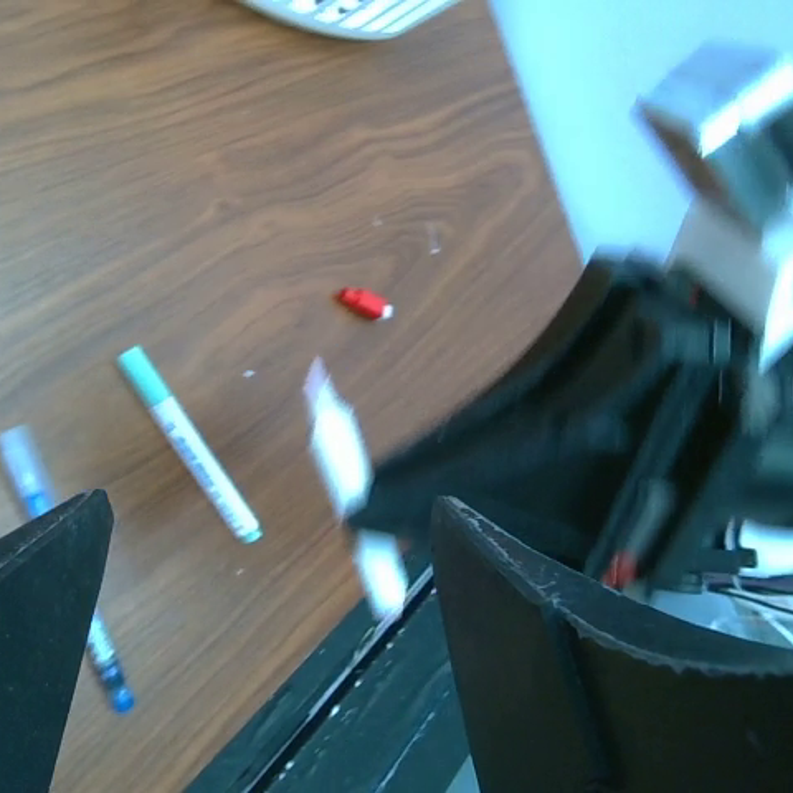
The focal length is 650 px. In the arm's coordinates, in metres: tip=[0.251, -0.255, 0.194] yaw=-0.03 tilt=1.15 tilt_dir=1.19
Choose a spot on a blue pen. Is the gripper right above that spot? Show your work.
Blue pen: pixel (25, 468)
Going straight down, the gripper lands at: (32, 515)
Gap right in the picture ~ -0.007 m
Gap up in the picture ~ 0.020 m
Picture right, in the arm's axes = (cos(yaw), sin(yaw)) = (cos(-0.03), sin(-0.03)) = (1.000, -0.030)
Picture up, in the arm's axes = (-sin(yaw), cos(yaw)) = (0.030, 1.000)
Move = gap right * picture right + gap up * picture up = -0.007 * (1.000, -0.030) + 0.020 * (0.030, 1.000) = (-0.006, 0.020) m
Target = tip + move = (0.251, -0.255) + (-0.006, 0.020) = (0.245, -0.235) m
Length of the move = sqrt((-0.006)**2 + 0.020**2) = 0.021 m
Lined up (within 0.02 m)? 0.021 >= 0.02, so no
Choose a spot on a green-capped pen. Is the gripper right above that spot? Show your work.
Green-capped pen: pixel (185, 448)
Going straight down, the gripper lands at: (32, 515)
Gap right in the picture ~ 0.073 m
Gap up in the picture ~ 0.035 m
Picture right, in the arm's axes = (cos(yaw), sin(yaw)) = (cos(-0.03), sin(-0.03)) = (1.000, -0.030)
Picture up, in the arm's axes = (-sin(yaw), cos(yaw)) = (0.030, 1.000)
Move = gap right * picture right + gap up * picture up = 0.073 * (1.000, -0.030) + 0.035 * (0.030, 1.000) = (0.074, 0.033) m
Target = tip + move = (0.251, -0.255) + (0.074, 0.033) = (0.325, -0.222) m
Length of the move = sqrt(0.074**2 + 0.033**2) = 0.081 m
Lined up (within 0.02 m)? 0.081 >= 0.02, so no
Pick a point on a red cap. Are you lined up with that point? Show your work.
Red cap: pixel (362, 301)
Going straight down, the gripper lands at: (32, 515)
Gap right in the picture ~ 0.195 m
Gap up in the picture ~ 0.141 m
Picture right, in the arm's axes = (cos(yaw), sin(yaw)) = (cos(-0.03), sin(-0.03)) = (1.000, -0.030)
Picture up, in the arm's axes = (-sin(yaw), cos(yaw)) = (0.030, 1.000)
Move = gap right * picture right + gap up * picture up = 0.195 * (1.000, -0.030) + 0.141 * (0.030, 1.000) = (0.199, 0.135) m
Target = tip + move = (0.251, -0.255) + (0.199, 0.135) = (0.450, -0.120) m
Length of the move = sqrt(0.199**2 + 0.135**2) = 0.240 m
Lined up (within 0.02 m)? 0.240 >= 0.02, so no
